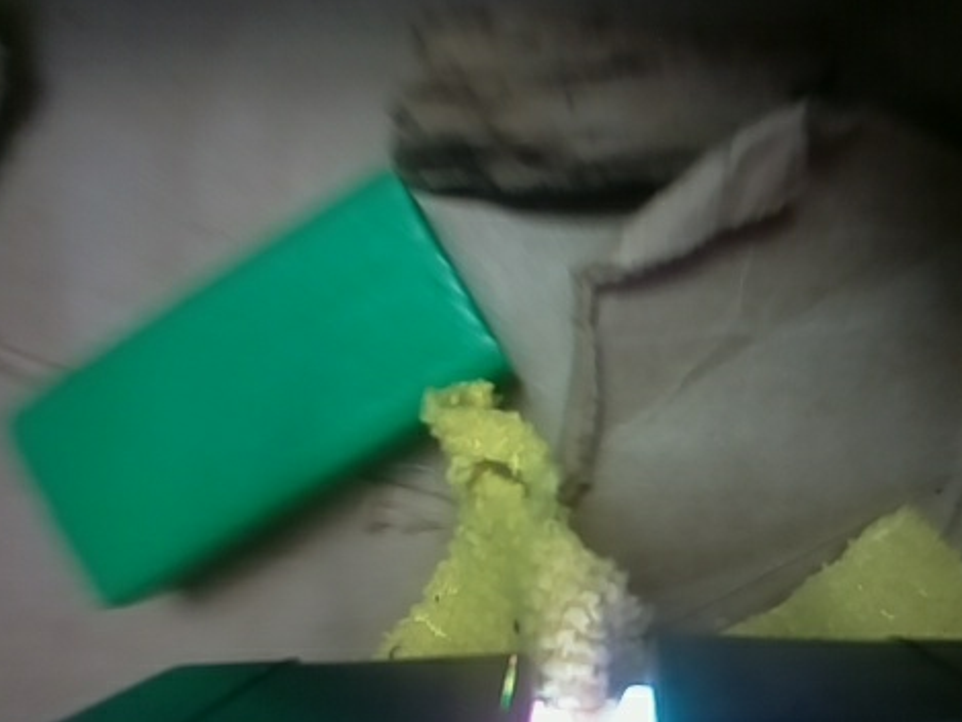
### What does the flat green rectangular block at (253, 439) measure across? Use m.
0.029 m

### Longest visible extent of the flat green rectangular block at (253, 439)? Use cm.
5.9 cm

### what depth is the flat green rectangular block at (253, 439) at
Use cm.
8.2 cm

